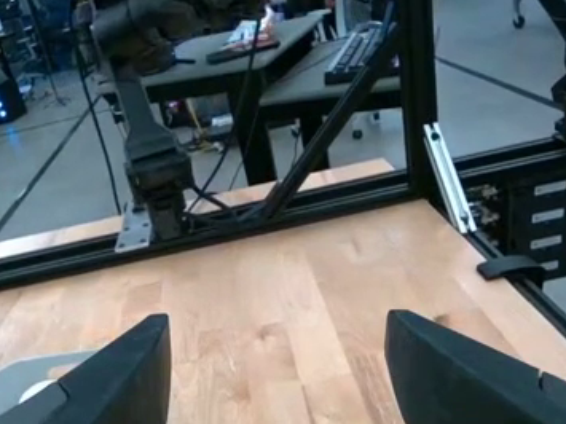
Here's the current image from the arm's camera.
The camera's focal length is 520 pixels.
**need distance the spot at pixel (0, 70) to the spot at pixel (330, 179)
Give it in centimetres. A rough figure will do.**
Roughly 563 centimetres

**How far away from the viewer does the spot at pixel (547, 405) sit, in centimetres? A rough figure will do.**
Roughly 7 centimetres

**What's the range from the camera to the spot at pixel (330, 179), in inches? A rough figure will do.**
Roughly 34 inches

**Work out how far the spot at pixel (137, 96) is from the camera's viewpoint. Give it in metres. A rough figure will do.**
Roughly 0.68 metres

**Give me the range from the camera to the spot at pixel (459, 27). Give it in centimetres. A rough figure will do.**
Roughly 582 centimetres

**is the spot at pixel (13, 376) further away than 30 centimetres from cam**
Yes

